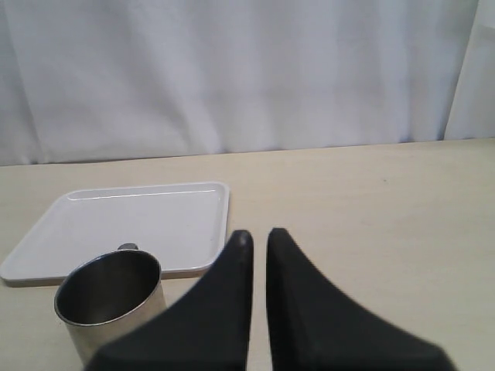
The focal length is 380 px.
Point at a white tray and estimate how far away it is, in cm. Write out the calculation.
Position in the image: (175, 222)
Edges: (24, 237), (225, 225)
Span in the image = sqrt((225 - 24)^2 + (237 - 225)^2) = 201 px
True span ≈ 27.4 cm
Depth = focal length * true span / span in the image = 380 * 27.4 / 201 = 51.8 cm
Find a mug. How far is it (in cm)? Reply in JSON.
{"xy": [112, 294], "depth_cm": 35.8}
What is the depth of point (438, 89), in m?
0.671
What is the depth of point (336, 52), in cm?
63.9
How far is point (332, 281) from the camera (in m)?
0.416
